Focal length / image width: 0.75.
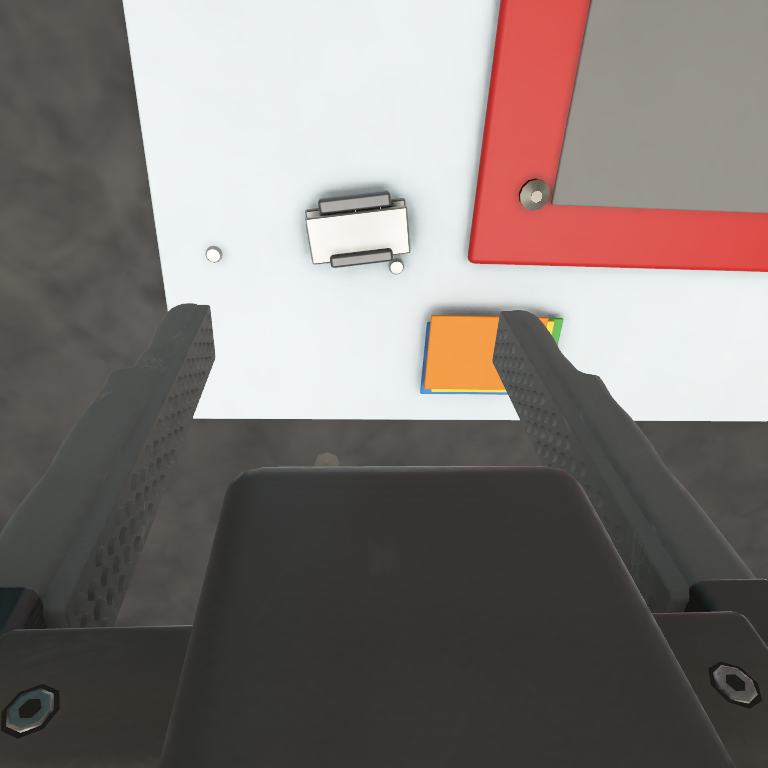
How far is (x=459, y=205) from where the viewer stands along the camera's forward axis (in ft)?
1.038

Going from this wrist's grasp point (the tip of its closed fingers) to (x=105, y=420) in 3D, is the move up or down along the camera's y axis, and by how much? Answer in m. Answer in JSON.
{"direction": "down", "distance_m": 0.021}

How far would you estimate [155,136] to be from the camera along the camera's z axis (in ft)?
0.947

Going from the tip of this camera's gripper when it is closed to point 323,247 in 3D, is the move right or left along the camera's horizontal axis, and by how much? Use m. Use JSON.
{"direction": "left", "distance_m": 0.025}

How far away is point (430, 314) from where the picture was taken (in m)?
0.348

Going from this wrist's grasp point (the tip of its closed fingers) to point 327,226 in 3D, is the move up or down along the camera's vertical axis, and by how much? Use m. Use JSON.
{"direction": "up", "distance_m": 0.068}

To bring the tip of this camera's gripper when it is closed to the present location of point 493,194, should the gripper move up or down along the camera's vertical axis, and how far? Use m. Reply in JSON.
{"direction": "up", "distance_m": 0.085}

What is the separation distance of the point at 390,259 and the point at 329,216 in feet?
0.128

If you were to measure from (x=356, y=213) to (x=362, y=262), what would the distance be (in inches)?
1.00

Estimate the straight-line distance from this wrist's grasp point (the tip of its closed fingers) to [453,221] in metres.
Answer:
0.176

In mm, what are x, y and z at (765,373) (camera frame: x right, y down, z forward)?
(253, -7, 387)

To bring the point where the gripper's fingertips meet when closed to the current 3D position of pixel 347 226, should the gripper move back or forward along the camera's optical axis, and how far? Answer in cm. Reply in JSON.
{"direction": "forward", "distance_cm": 13.9}

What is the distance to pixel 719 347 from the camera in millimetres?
374

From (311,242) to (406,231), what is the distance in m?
0.051

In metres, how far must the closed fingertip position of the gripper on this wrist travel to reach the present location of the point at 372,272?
0.171

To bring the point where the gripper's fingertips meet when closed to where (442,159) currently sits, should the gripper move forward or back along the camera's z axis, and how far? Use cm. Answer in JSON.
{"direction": "forward", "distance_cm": 13.6}

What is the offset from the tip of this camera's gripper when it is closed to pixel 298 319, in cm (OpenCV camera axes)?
(-4.3, -2.4, 17.6)

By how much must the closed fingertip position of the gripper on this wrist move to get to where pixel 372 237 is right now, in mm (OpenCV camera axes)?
(2, -64, 143)

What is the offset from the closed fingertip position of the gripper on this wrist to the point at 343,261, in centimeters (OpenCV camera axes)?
(-1.4, -5.1, 14.4)

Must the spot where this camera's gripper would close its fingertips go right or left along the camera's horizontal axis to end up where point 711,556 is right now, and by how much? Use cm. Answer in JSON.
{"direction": "right", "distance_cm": 5.6}
